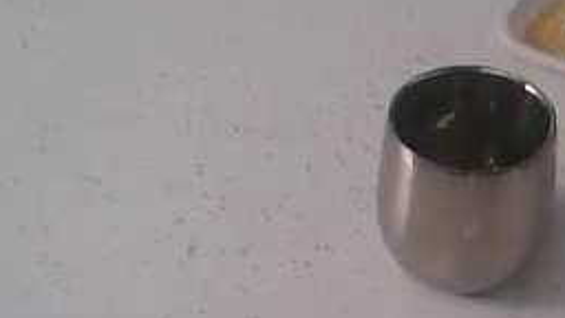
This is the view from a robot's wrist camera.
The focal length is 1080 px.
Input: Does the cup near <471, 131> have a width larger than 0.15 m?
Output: No.
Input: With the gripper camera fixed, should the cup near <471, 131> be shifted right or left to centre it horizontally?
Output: Left.
